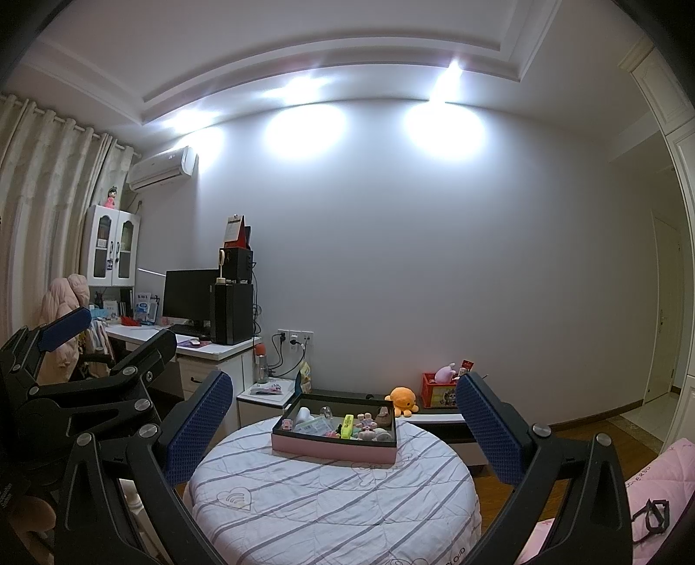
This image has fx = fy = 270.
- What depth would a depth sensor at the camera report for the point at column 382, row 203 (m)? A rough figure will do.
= 1.7
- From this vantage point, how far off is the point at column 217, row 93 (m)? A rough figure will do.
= 1.5
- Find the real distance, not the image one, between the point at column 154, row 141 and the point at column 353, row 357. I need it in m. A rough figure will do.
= 2.9
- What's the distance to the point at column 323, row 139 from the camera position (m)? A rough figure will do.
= 1.7
